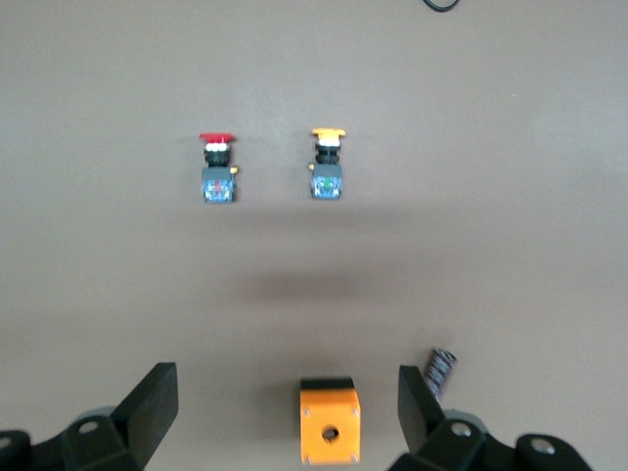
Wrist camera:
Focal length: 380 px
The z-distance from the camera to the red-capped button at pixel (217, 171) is 43.1 cm.
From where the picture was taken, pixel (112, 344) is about 49.3 cm away.
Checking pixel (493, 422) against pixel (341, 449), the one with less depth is pixel (341, 449).
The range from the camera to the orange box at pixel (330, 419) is 46.1 cm.
